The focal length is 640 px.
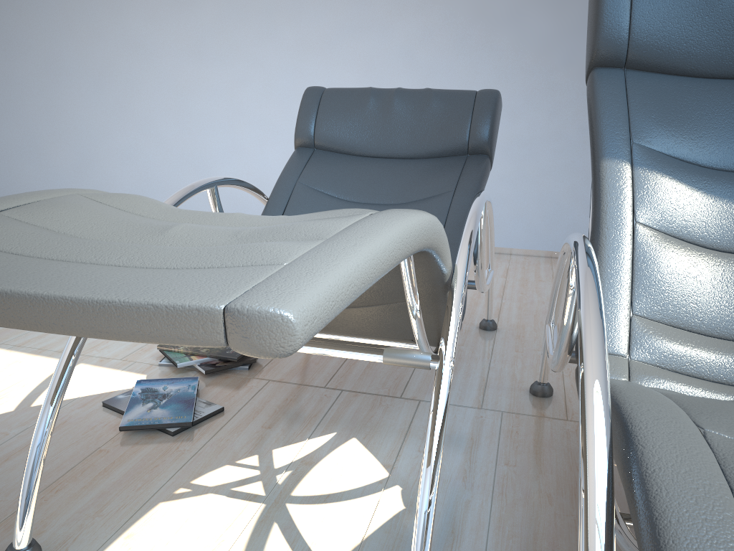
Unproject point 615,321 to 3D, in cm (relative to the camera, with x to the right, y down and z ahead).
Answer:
(49, 9, 124)

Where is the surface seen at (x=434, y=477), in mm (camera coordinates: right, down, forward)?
(112, 337, 1063)

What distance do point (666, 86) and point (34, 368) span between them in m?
2.07

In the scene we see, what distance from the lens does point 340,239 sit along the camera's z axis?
0.77 metres

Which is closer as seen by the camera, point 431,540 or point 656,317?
point 431,540

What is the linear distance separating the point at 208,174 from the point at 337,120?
241 centimetres

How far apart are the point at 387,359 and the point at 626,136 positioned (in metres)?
0.75

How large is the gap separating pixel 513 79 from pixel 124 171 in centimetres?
282

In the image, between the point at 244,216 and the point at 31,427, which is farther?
the point at 31,427

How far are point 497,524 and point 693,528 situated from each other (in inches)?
35.9

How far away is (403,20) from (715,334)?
320cm

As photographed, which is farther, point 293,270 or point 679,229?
point 679,229

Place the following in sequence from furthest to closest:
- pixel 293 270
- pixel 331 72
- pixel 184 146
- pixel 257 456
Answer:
1. pixel 184 146
2. pixel 331 72
3. pixel 257 456
4. pixel 293 270

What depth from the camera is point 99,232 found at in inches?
36.3

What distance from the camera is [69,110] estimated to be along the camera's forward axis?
15.3ft

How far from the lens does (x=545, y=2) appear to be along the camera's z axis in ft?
12.1

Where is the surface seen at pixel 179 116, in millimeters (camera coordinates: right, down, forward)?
(-1312, -1111, 4449)

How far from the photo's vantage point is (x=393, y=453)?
5.45 ft

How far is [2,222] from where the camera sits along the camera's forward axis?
0.87m

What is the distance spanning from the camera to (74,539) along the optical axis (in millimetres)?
1298

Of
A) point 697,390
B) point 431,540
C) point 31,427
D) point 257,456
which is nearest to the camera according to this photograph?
point 431,540

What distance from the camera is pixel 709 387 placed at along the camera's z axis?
1.16 metres

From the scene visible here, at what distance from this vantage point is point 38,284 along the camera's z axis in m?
0.65
